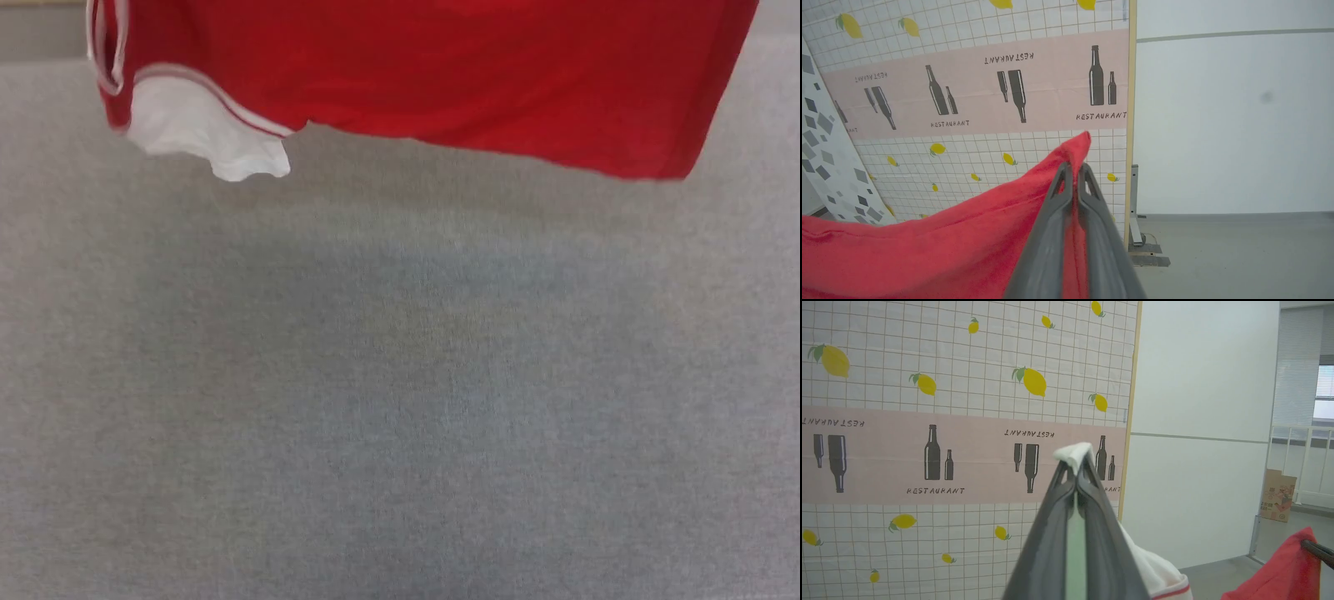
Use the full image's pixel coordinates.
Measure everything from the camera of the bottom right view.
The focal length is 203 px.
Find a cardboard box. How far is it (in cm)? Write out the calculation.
Location: (1278, 495)
Opposite edges: (1272, 520), (1281, 472)
Apparent size = √((1281 − 1272)² + (520 − 472)²) = 49 px
True size ≈ 53.9 cm
Distance = focal length × true size ÷ apparent size = 203 × 53.9 ÷ 49 = 223.3 cm
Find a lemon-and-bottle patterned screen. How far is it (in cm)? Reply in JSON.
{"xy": [968, 426], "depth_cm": 64.9}
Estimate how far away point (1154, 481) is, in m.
1.09
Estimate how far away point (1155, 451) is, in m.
1.08
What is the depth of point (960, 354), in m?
0.62
